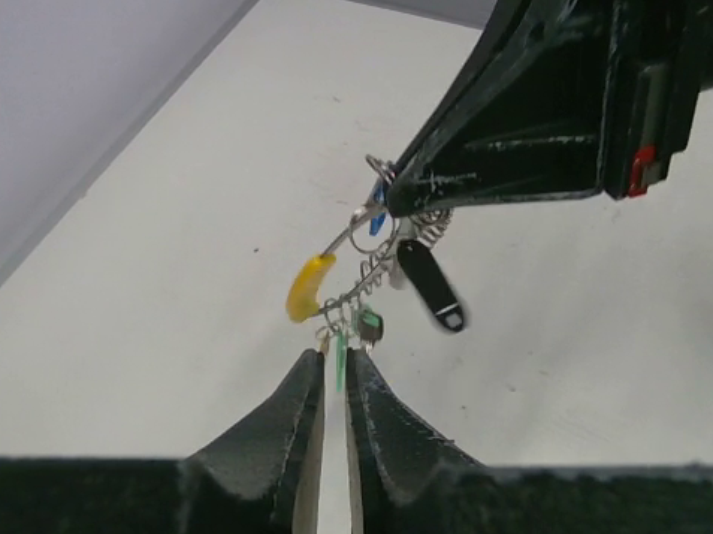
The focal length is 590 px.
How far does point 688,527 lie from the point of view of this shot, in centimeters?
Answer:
3.2 cm
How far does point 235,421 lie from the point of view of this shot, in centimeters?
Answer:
48.8 cm
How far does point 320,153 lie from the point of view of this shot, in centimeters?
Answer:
64.8 cm
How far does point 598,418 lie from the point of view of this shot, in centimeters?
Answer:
45.9 cm
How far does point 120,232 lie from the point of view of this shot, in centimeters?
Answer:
63.0 cm
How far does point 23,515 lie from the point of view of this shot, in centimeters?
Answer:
3.1 cm
